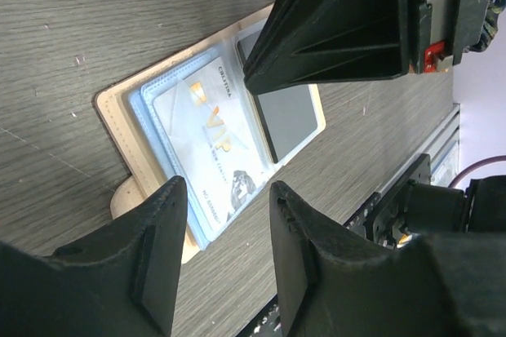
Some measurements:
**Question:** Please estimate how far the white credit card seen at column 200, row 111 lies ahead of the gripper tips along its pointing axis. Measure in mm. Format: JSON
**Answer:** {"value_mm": 49}

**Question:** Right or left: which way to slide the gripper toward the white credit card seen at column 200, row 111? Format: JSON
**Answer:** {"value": "left"}

